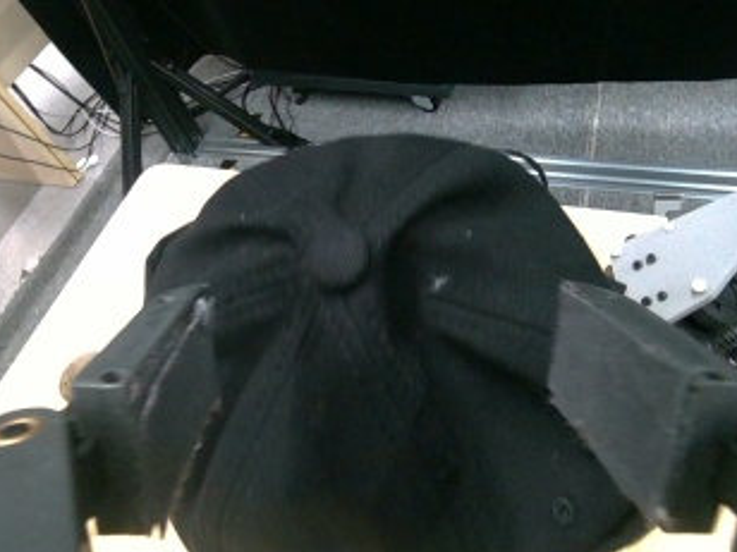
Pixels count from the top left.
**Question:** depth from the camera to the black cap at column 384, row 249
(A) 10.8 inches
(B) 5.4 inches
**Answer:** (B) 5.4 inches

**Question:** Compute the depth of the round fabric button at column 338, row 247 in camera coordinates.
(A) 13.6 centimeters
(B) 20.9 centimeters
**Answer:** (A) 13.6 centimeters

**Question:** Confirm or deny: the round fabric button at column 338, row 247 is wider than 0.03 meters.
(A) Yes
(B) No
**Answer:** (B) No

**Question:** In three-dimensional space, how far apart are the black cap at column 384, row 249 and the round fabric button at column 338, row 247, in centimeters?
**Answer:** 1.2 centimeters

